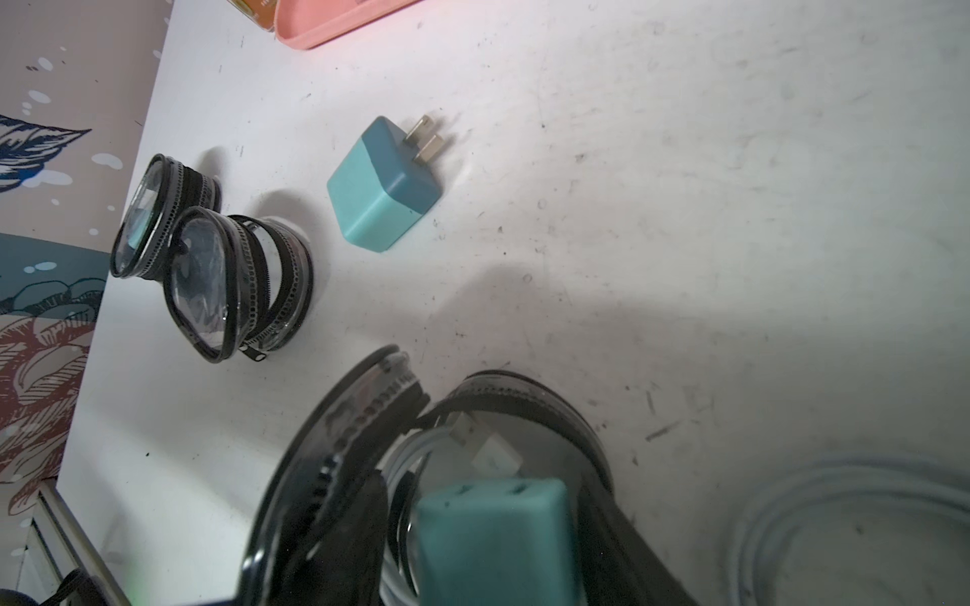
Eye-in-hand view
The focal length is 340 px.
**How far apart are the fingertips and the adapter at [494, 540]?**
14 millimetres

